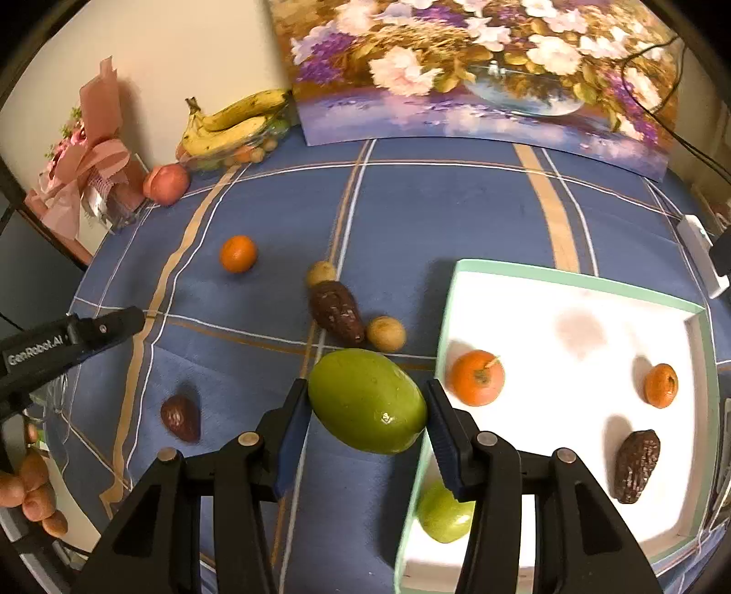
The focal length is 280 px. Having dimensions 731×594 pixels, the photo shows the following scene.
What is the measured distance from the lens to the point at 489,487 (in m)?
0.056

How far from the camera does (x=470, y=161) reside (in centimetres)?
27.4

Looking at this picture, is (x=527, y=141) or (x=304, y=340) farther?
(x=527, y=141)

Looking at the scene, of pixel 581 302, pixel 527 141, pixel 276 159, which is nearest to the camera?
pixel 581 302

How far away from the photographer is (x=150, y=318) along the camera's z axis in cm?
26.6

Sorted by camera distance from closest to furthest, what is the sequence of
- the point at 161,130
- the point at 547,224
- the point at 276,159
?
the point at 547,224 < the point at 276,159 < the point at 161,130

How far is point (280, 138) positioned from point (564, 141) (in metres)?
0.423

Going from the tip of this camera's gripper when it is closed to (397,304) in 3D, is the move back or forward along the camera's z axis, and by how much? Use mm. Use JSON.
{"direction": "forward", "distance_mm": 85}

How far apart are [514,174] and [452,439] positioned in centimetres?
29.6

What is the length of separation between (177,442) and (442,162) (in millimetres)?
402

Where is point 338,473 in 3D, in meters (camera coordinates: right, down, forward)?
(-0.018, 0.108, 0.168)

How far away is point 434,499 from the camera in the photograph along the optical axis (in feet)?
0.411

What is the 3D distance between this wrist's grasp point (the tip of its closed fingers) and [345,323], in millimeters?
74

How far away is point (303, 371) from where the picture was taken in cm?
20.5

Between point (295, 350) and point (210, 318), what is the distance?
0.105 m

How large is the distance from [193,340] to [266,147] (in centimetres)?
30.7

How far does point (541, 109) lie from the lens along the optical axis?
23.2 cm

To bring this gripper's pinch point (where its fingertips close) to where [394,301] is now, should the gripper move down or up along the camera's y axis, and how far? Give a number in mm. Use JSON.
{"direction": "up", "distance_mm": 46}

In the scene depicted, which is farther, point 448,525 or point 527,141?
point 527,141

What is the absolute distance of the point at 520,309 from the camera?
0.191m

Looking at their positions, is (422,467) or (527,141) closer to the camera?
(422,467)

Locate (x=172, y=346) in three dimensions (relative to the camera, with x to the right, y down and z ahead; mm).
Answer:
(-200, 34, 242)

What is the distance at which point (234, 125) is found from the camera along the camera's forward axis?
0.337 metres

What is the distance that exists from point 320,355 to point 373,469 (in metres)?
0.092

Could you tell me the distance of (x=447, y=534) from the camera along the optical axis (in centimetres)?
11.1

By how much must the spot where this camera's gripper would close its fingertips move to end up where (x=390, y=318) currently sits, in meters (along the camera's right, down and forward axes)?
(0.017, -0.033, 0.062)

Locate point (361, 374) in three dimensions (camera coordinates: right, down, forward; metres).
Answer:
(-0.001, 0.022, 0.101)
